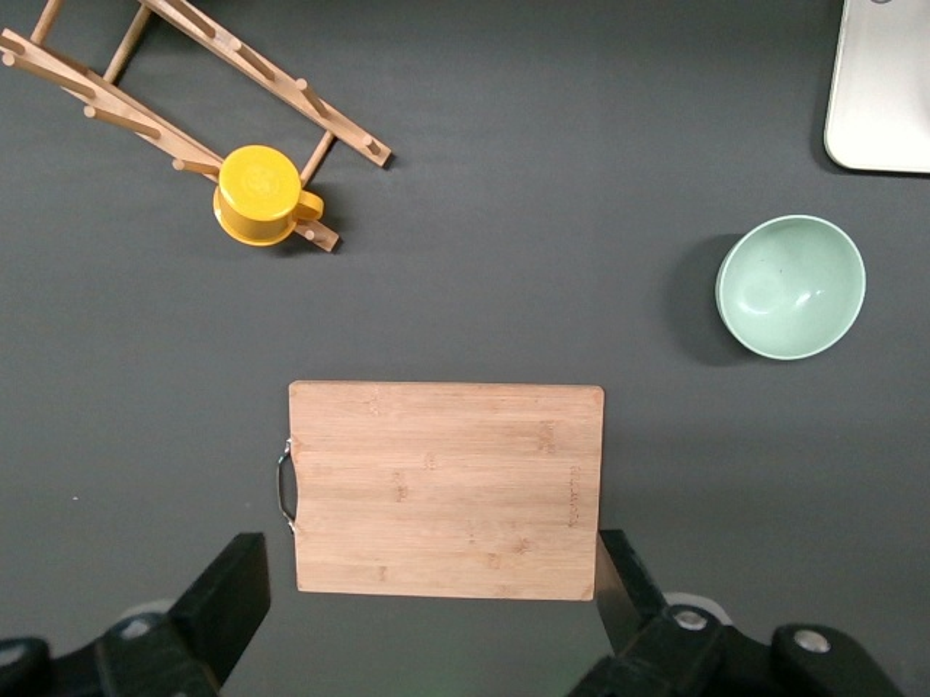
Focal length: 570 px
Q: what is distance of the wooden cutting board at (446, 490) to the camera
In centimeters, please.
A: 60.4 centimeters.
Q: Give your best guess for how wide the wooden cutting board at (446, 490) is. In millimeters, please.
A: roughly 322 millimeters
